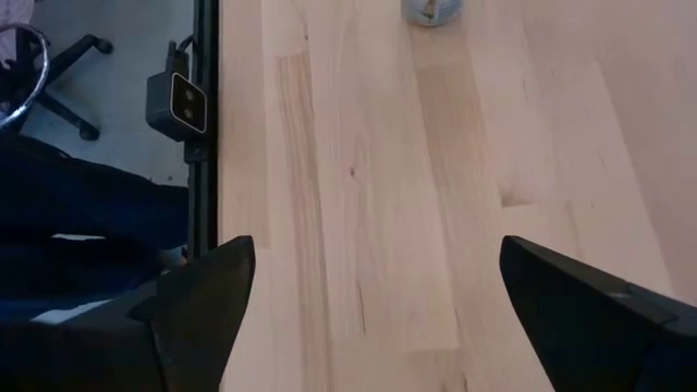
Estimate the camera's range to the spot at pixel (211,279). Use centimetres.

8 cm

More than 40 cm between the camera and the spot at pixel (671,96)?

No

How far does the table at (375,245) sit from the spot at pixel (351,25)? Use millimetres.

207 mm

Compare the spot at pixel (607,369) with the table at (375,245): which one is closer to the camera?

The spot at pixel (607,369)

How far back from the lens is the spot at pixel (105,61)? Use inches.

59 in

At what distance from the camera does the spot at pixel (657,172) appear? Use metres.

0.25 m

